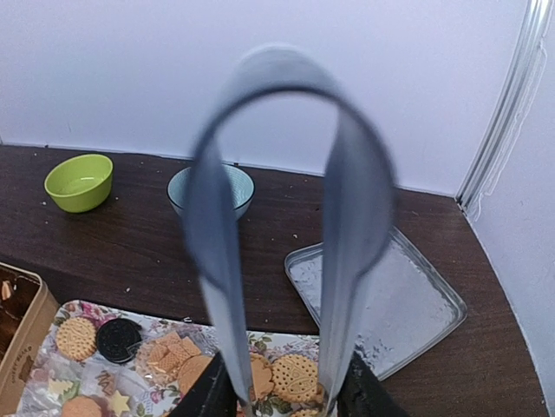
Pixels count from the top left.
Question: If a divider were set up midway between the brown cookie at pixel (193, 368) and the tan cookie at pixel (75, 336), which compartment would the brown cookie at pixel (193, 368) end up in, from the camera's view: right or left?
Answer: right

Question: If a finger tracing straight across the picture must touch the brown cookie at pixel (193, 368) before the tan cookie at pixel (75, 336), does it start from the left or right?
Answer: right

